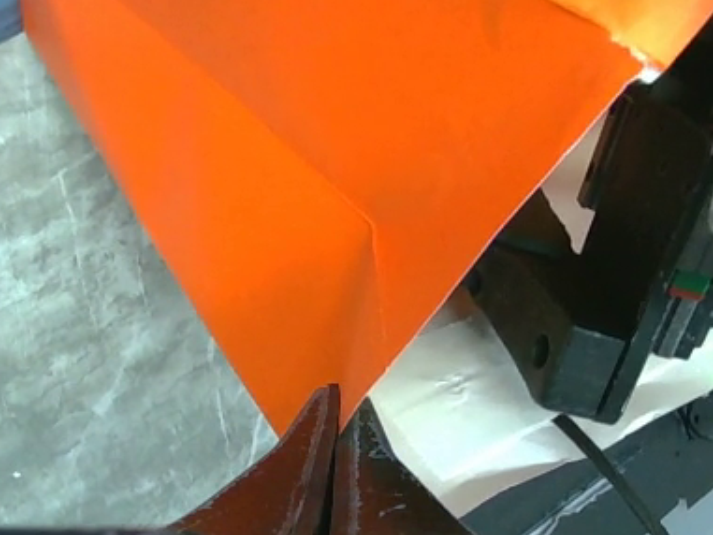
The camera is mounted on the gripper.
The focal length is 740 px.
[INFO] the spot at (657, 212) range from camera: 144 mm.
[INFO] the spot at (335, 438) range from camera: 113 mm.
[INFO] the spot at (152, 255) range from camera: 322 mm.
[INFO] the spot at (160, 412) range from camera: 317 mm.
